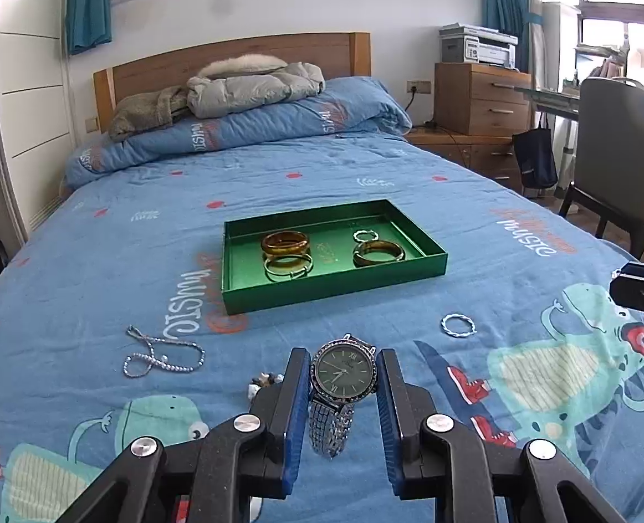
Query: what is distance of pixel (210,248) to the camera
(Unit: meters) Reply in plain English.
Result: From the viewpoint of this photo, pixel (210,248) is 0.559 m away.
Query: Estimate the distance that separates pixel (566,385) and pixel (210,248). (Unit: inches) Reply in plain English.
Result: The distance separating pixel (566,385) and pixel (210,248) is roughly 21.6 in.
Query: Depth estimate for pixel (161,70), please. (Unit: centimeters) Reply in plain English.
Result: The z-distance from the camera to pixel (161,70) is 146.9 cm.
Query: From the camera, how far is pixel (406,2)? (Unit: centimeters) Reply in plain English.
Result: In this image, the depth of pixel (406,2) is roughly 157.6 cm.
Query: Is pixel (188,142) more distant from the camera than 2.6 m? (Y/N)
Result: N.
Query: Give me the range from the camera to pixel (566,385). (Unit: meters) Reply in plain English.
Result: The depth of pixel (566,385) is 0.269 m.
